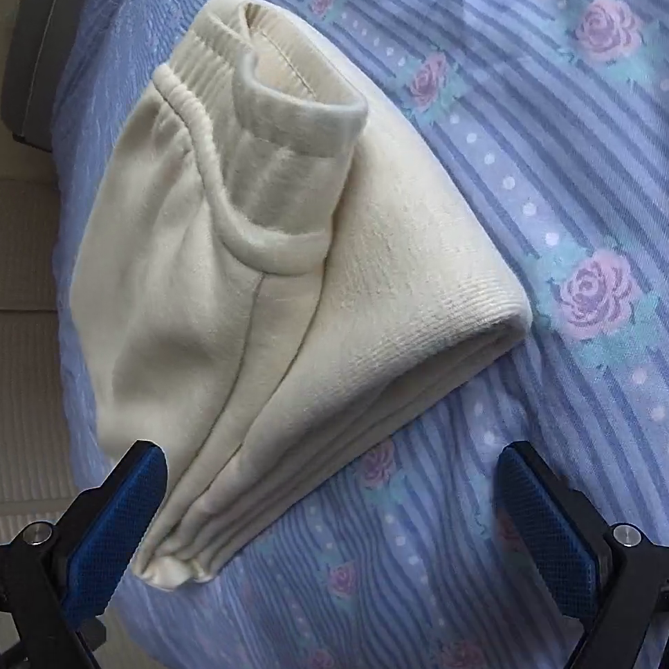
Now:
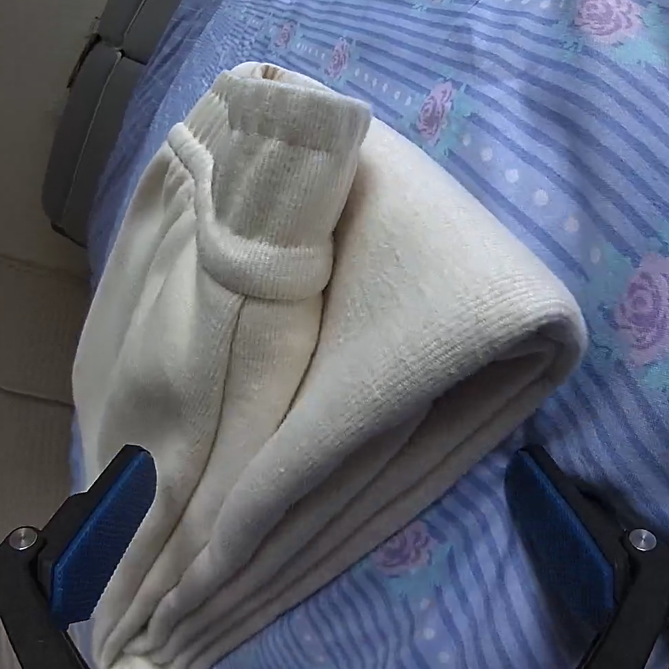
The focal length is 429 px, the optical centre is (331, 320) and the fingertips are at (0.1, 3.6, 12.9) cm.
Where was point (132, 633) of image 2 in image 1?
[162, 536]
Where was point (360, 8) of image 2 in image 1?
out of view
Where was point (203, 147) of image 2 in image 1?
[194, 95]
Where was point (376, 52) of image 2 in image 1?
[364, 0]
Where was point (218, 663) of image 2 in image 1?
[239, 552]
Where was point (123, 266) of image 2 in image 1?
[116, 200]
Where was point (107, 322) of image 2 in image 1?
[105, 253]
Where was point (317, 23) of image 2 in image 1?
out of view
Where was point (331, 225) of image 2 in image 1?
[332, 209]
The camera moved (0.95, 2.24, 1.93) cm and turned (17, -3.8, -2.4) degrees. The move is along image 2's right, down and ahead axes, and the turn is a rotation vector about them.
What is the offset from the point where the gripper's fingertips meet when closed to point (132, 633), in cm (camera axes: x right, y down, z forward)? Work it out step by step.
Match in image 1: (162, 536)
Lens distortion: too large to triangulate
Depth ≈ 14.0 cm
Right of the camera ≈ -9.1 cm
Down from the camera ≈ 14.2 cm
From the fingertips = (right, down, depth) − fingertips = (-9.1, 14.2, 14.0) − (0.1, 3.6, 12.9) = (-9.2, 10.6, 1.1) cm
Between the fingers? no
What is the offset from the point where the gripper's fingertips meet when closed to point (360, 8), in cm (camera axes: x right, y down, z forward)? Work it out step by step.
Match in image 1: out of view, so can't triangulate
Depth ≈ 15.7 cm
Right of the camera ≈ 1.3 cm
Down from the camera ≈ -14.2 cm
From the fingertips = (right, down, depth) − fingertips = (1.3, -14.2, 15.7) − (0.1, 3.6, 12.9) = (1.2, -17.8, 2.8) cm
Between the fingers? no
